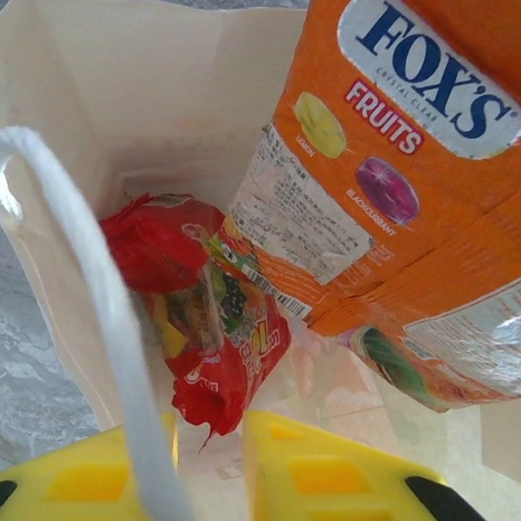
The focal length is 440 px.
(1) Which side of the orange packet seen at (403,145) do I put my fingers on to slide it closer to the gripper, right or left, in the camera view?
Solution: Right
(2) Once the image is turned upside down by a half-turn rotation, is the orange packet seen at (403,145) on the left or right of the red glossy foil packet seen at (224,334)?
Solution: Left
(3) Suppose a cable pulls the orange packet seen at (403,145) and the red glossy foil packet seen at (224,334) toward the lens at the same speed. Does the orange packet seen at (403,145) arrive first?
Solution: Yes
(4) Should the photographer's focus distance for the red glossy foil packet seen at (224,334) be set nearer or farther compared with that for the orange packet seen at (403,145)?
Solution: Farther
